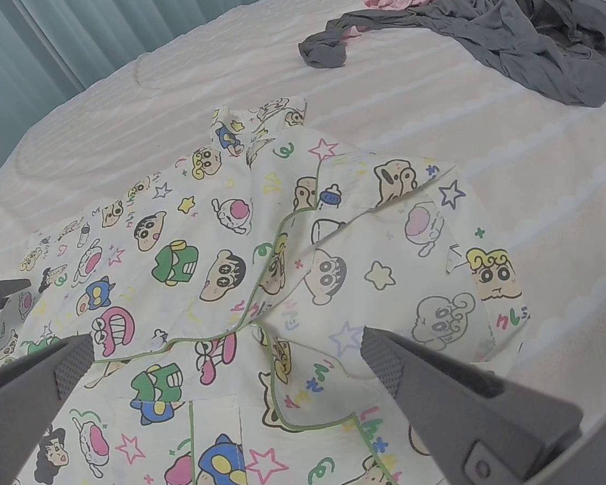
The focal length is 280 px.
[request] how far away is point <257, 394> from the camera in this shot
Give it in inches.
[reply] about 7.2 in
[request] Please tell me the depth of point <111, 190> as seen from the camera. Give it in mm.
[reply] about 365 mm
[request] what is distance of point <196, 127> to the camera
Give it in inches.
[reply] about 15.9 in
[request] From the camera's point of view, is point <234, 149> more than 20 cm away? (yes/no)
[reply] yes
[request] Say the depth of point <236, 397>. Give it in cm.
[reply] about 18.3 cm
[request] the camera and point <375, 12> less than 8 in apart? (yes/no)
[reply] no
